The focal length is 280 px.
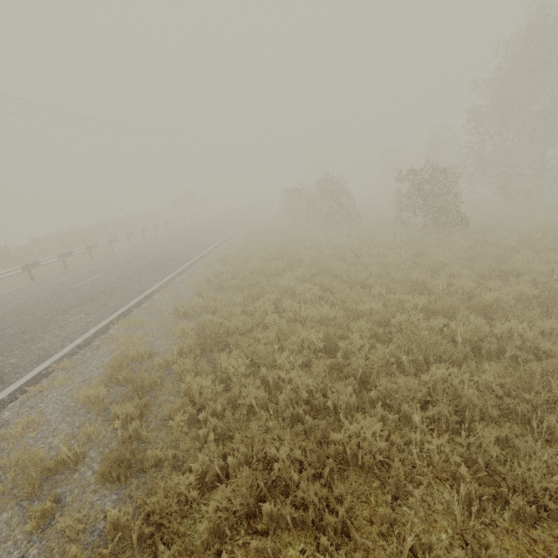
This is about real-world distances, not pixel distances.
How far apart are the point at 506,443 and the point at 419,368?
5.45ft

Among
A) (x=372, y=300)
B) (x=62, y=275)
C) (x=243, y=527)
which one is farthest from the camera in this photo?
(x=62, y=275)

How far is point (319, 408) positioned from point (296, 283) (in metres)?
4.86

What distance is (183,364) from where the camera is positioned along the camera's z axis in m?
5.75

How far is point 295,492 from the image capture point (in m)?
3.46

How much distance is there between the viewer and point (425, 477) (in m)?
3.13

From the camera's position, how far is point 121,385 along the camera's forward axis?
18.0 feet

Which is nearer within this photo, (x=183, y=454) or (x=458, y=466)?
(x=458, y=466)

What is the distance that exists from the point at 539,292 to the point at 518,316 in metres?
2.26

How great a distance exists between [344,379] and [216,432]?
2.23 metres

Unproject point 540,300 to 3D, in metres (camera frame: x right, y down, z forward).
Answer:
(6.22, 0.51, 6.64)

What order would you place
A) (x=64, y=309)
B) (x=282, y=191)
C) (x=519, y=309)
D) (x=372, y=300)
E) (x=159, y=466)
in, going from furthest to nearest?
(x=282, y=191)
(x=64, y=309)
(x=372, y=300)
(x=519, y=309)
(x=159, y=466)

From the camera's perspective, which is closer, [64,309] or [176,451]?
[176,451]

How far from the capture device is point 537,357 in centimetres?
516

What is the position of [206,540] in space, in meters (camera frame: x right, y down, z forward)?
(-0.77, 2.77, 2.96)

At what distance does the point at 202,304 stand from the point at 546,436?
292 inches

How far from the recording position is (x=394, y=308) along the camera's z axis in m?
6.96

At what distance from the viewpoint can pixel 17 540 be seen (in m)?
3.11

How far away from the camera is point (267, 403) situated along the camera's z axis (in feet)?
15.6

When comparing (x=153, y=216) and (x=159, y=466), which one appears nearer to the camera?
(x=159, y=466)

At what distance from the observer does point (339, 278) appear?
10.3m

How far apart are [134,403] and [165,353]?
74.2 inches
